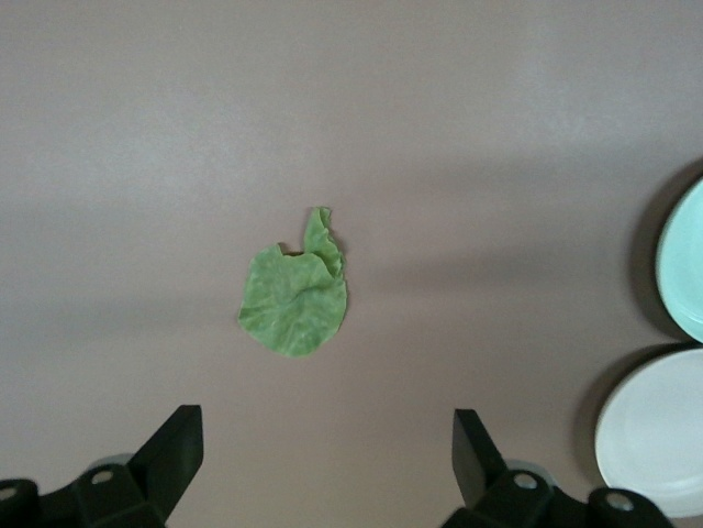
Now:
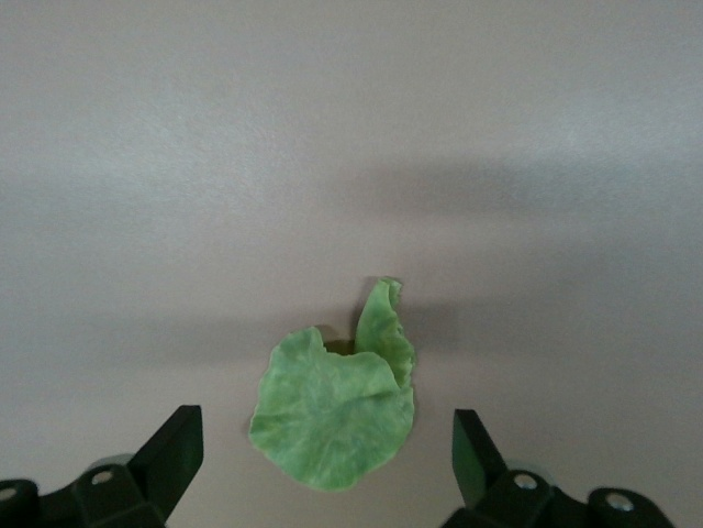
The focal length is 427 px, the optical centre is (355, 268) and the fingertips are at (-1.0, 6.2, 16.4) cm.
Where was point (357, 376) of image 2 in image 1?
[303, 271]
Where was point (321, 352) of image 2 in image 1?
[281, 259]
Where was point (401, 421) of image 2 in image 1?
[337, 304]
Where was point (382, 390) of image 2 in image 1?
[321, 279]
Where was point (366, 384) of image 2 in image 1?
[310, 276]
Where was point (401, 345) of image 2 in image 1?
[331, 249]
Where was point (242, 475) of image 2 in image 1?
[235, 350]
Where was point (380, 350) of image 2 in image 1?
[317, 252]
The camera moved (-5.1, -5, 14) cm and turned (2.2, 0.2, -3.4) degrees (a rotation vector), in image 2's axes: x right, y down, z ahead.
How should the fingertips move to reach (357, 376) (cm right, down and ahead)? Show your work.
Match in image 1: (303, 271)
Lens distortion: small
Without the rotation = (303, 271) rotated by (-2.2, -0.2, 3.4) degrees = (301, 284)
Shift in y = 284 - 376 = -92 px
Pixels from centre = 284 - 268 = 16 px
Depth = (focal length × move down - pixels from centre × move ahead) / shift = (427 × (-5) - 16 × 14) / (-92) = (-2135 - 224) / (-92) = -2359 / (-92) = 25.6 cm
Right of the camera = (x - centre x) × depth / focal length = (357 - 355) × 25.6 / 427 = 0.1 cm
Down from the camera = (y - centre y) × depth / focal length = (376 - 268) × 25.6 / 427 = 6.5 cm
Offset = (right, down, depth) - fingertips = (0.1, 6.5, 25.6) - (-1.0, 6.2, 16.4) = (1.1, 0.3, 9.2) cm
Between the fingers? no
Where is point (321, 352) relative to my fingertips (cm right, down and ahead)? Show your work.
Match in image 1: (281, 259)
Lens distortion: small
Without the rotation = (281, 259) rotated by (-2.2, -0.2, 3.4) degrees = (280, 271)
Shift in y = 271 - 352 = -81 px
Pixels from centre = 271 - 268 = 3 px
Depth = (focal length × move down - pixels from centre × move ahead) / shift = (427 × (-5) - 3 × 14) / (-81) = (-2135 - 42) / (-81) = -2177 / (-81) = 26.9 cm
Right of the camera = (x - centre x) × depth / focal length = (321 - 355) × 26.9 / 427 = -2.1 cm
Down from the camera = (y - centre y) × depth / focal length = (352 - 268) × 26.9 / 427 = 5.3 cm
Offset = (right, down, depth) - fingertips = (-2.1, 5.3, 26.9) - (-1.0, 6.2, 16.4) = (-1.1, -0.9, 10.5) cm
Between the fingers? no
